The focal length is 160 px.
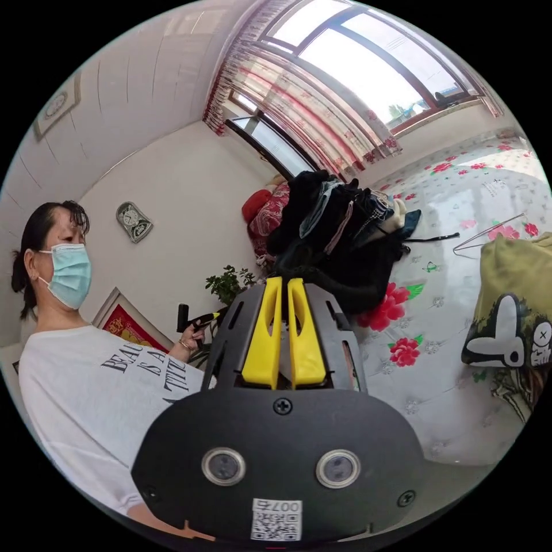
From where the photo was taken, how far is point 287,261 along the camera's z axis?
1031 millimetres

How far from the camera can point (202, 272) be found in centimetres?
149.2

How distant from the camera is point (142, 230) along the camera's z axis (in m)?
1.210

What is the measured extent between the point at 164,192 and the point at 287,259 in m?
1.496

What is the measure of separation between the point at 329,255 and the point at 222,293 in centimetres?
82.4

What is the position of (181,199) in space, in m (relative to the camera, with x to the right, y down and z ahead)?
(-0.980, -0.857, 1.393)

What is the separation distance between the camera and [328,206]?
2.135 ft

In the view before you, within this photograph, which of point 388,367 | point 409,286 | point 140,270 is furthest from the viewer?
point 140,270

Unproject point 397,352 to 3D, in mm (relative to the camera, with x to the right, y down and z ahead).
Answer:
(318, 183, 326)

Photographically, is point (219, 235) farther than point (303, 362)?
Yes

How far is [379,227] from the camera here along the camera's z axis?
59.3 cm

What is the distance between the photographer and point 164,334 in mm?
1302

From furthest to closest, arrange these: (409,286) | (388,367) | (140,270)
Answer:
(140,270)
(409,286)
(388,367)

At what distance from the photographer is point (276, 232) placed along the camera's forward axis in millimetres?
940

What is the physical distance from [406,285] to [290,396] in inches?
23.15

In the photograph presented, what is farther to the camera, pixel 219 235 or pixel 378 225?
pixel 219 235

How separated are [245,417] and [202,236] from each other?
170.1 cm

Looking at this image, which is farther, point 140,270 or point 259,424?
point 140,270

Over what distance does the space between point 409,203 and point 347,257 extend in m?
0.513

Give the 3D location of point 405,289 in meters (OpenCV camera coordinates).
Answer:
(0.430, 0.026, 0.432)

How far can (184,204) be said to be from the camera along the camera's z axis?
1411 millimetres

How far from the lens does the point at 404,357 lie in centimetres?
30.2

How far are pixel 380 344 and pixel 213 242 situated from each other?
5.227 ft
